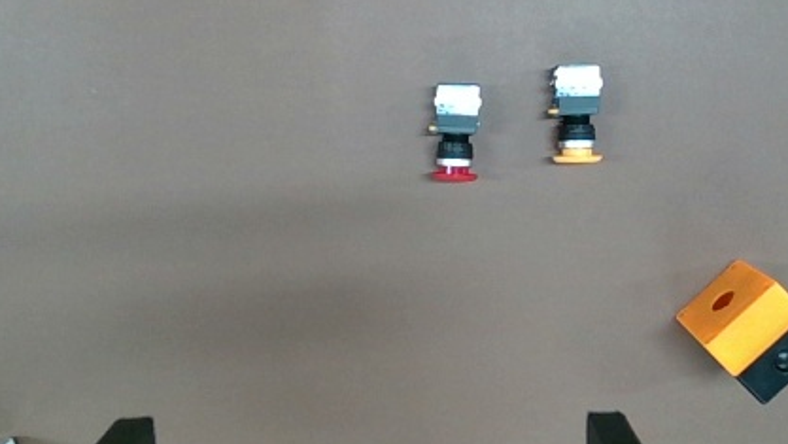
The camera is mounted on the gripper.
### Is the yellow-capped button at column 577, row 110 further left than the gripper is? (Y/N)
N

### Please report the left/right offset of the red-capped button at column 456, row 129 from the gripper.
right by 0.043 meters

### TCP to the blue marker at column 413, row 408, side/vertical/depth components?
no blue marker visible

